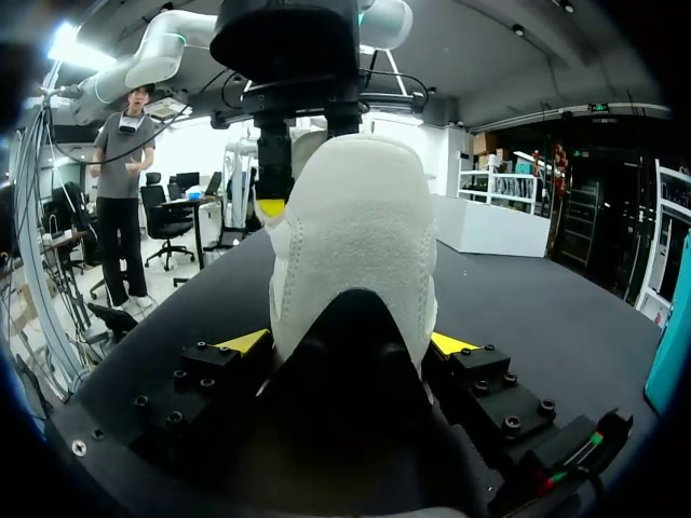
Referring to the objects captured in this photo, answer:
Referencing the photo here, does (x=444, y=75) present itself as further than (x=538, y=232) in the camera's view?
Yes

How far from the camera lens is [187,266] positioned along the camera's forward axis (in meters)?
2.121

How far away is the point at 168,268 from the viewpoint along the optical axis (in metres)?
2.006

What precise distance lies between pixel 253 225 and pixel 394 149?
97.65 inches

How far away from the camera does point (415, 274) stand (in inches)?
3.07

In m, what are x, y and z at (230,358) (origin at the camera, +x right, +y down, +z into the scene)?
(-0.042, 0.038, 0.069)

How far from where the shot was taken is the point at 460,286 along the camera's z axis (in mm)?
250

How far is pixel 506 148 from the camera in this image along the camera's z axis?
139.78 inches

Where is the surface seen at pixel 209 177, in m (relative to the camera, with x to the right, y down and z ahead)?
(-3.076, -1.732, 4.254)

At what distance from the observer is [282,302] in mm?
83

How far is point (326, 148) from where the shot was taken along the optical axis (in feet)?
0.275

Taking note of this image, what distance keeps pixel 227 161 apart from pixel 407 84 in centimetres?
416.3

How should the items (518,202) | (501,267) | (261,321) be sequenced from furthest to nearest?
(518,202), (501,267), (261,321)

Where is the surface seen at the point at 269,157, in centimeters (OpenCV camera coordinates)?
(-5.2, -6.5, 13.6)

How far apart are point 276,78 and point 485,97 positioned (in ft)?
16.435

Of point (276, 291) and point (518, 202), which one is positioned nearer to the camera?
point (276, 291)

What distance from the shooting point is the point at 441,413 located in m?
0.089

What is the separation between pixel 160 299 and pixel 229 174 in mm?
1298

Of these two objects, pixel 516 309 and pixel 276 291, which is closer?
pixel 276 291

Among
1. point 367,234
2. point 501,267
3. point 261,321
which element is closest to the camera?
point 367,234

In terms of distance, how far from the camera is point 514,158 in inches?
130.71

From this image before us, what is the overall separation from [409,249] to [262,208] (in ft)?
0.359

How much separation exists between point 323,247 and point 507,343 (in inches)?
6.64
